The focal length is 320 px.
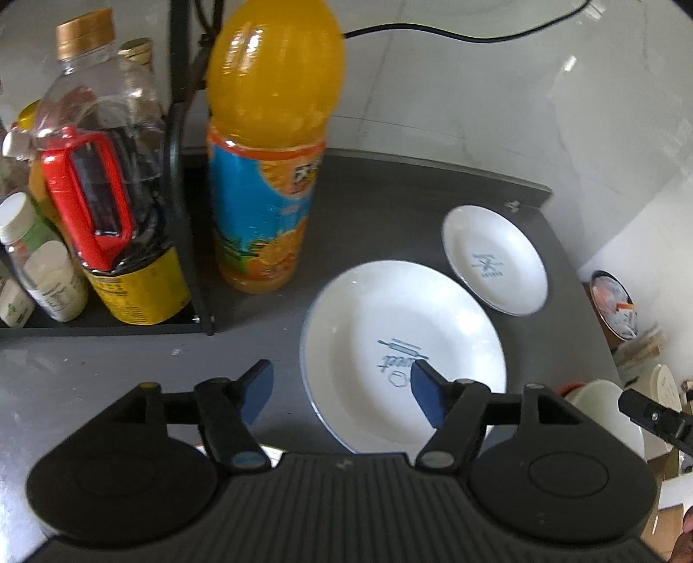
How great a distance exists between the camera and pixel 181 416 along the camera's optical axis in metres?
0.085

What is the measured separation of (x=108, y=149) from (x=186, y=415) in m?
0.146

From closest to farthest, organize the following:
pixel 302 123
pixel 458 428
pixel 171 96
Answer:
pixel 458 428
pixel 171 96
pixel 302 123

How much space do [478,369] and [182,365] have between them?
0.943 feet

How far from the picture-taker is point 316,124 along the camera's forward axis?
0.563 feet

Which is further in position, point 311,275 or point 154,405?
point 311,275

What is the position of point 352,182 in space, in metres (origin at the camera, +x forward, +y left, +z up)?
(0.426, -0.013, 0.143)

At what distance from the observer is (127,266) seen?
0.592 feet

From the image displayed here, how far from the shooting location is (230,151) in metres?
0.170

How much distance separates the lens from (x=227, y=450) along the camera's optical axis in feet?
0.200

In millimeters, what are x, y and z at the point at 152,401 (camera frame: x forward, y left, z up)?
(77, 55, -33)

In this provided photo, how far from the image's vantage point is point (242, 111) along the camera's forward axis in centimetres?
14.8

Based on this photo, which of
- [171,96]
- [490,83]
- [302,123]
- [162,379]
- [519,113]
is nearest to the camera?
[171,96]

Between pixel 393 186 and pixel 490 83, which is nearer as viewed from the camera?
pixel 490 83

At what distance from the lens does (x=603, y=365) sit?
15.09 inches

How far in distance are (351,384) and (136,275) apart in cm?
19.9

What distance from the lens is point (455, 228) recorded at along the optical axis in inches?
16.00

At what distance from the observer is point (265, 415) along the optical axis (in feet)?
0.835

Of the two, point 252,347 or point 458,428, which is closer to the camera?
point 458,428

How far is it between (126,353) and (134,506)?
266 mm

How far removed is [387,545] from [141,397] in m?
0.080

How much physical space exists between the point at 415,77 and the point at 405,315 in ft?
0.902

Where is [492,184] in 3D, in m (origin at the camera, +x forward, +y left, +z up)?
(0.473, -0.248, 0.170)
